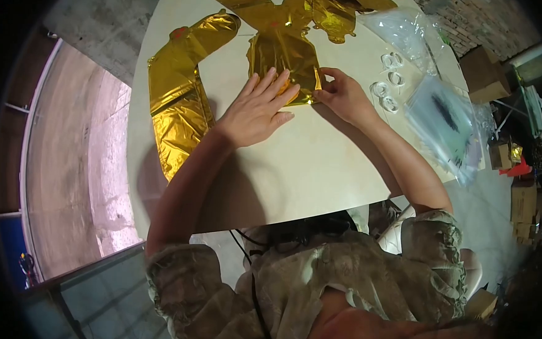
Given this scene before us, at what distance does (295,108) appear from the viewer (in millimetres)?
342

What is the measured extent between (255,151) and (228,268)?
3.617 feet

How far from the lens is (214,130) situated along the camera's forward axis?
279 mm

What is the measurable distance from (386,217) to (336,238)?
932 mm

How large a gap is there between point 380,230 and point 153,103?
134.1cm

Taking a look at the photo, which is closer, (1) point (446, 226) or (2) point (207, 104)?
(1) point (446, 226)

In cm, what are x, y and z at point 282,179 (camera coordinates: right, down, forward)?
(2.1, 1.7, 33.2)

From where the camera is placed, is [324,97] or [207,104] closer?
[324,97]

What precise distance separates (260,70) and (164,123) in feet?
0.742

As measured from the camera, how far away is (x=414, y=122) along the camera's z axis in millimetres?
328

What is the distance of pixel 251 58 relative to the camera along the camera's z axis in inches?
13.81

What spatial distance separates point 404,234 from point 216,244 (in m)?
1.108

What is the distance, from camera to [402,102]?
335 millimetres

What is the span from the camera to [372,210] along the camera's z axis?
105.6cm

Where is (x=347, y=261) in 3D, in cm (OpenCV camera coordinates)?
(12.4, 15.1, 26.9)

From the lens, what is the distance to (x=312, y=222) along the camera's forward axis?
39.3cm

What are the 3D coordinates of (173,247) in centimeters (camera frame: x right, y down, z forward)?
(-14.1, 10.7, 22.8)

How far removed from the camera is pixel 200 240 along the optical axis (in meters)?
1.155

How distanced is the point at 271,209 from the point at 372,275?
0.670 feet

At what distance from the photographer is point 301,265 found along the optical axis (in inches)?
10.20
